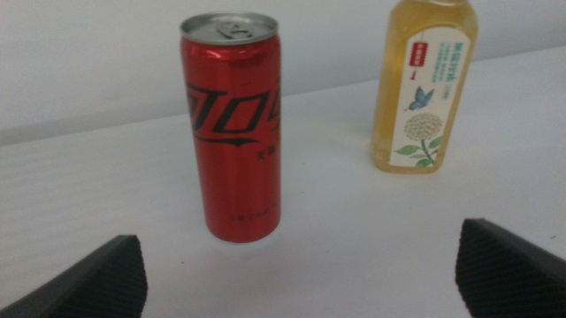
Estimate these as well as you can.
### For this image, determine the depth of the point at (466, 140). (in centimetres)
Maybe 39.5 cm.

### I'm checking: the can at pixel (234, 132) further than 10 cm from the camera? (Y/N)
Y.

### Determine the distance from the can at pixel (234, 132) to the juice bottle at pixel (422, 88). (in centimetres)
It's about 15.5 cm.

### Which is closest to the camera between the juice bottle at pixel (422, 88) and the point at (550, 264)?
Pretty sure it's the point at (550, 264).

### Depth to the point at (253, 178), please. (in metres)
0.254 m from the camera.

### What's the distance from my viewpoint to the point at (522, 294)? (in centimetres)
Around 7.5 cm.

